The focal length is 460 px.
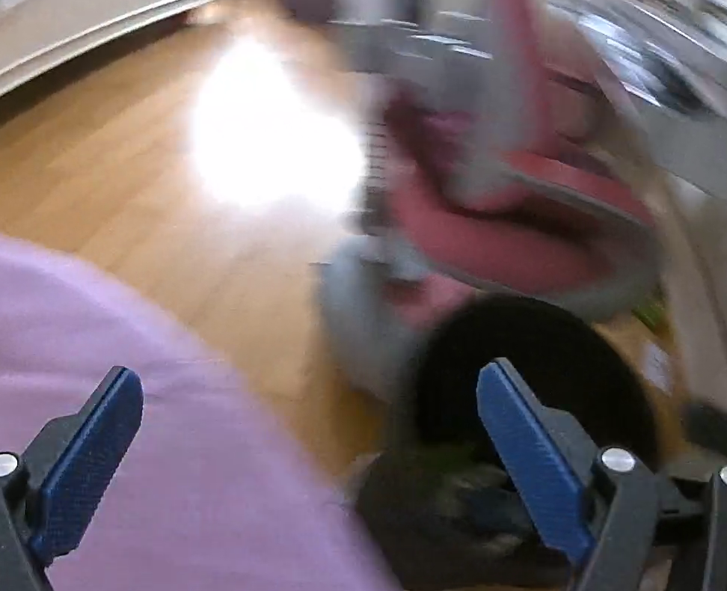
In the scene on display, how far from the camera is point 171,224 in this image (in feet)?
3.52

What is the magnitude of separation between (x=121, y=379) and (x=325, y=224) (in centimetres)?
109.3

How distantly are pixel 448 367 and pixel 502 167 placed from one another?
0.700ft

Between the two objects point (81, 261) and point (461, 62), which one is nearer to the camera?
point (461, 62)

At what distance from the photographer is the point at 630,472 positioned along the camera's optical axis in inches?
2.81

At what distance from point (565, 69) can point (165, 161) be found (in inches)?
43.18

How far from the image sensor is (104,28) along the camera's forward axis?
1441 mm

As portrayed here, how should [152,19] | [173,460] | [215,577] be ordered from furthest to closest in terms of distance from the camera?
[152,19], [173,460], [215,577]

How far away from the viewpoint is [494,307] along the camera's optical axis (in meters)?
0.44

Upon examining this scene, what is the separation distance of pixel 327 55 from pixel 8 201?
161.3 centimetres

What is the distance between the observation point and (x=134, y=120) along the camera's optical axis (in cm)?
135.9

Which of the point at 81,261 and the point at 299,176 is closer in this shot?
the point at 81,261

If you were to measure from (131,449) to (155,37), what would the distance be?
2.40 m

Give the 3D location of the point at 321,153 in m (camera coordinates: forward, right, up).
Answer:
(1.406, -0.127, 0.446)

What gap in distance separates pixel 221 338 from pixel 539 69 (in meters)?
0.73

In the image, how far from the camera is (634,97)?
0.34m

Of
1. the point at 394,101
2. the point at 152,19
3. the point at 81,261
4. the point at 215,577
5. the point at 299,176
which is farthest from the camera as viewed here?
the point at 152,19

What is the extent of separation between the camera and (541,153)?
1.514 ft

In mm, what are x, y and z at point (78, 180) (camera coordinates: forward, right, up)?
(1108, -811, 315)

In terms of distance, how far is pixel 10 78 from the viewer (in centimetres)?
109.9

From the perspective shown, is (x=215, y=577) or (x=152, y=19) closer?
(x=215, y=577)

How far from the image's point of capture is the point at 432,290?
85.2cm

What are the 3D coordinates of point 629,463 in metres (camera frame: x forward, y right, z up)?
(0.074, 0.051, -0.033)
